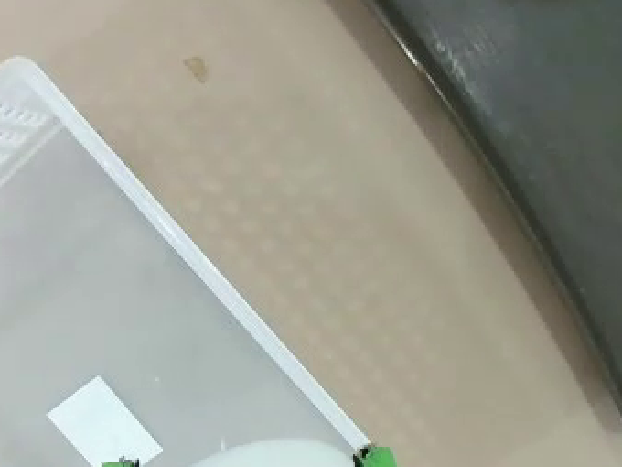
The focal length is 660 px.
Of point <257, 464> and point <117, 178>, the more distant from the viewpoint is point <117, 178>.
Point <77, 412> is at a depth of 29.3 centimeters.
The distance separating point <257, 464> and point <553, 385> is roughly 24.2 centimeters.
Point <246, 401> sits 30.5 centimeters from the camera.
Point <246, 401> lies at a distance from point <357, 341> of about 6.0 centimeters.
